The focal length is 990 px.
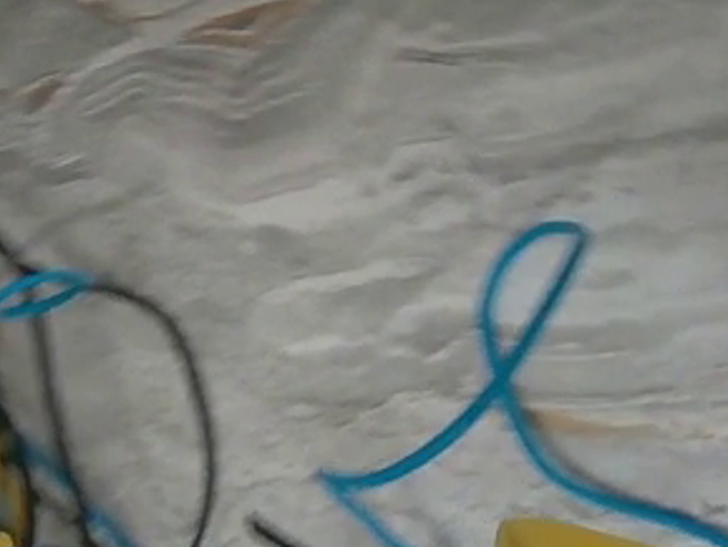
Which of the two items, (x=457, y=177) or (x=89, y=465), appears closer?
(x=457, y=177)

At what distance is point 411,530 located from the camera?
0.558 ft

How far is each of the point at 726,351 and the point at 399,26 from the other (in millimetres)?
65

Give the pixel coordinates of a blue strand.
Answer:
(505, 374)

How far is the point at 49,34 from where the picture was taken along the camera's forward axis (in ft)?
0.614

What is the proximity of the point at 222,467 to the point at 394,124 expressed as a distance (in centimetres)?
7.6

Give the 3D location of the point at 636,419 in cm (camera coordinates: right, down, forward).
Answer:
(3.8, 2.0, 14.7)

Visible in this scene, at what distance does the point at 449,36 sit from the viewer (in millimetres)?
147

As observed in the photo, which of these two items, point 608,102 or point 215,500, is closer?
point 608,102

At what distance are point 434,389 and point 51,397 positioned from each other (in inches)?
3.63

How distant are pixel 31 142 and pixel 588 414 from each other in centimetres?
12.1

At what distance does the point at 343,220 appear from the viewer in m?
0.163

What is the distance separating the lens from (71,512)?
0.700 ft

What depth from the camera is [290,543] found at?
0.184m

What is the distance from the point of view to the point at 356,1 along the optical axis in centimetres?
15.3

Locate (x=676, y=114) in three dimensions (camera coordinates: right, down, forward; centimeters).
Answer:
(4.1, -2.1, 13.4)

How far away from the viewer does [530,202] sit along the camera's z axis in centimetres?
14.7

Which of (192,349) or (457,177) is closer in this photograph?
(457,177)
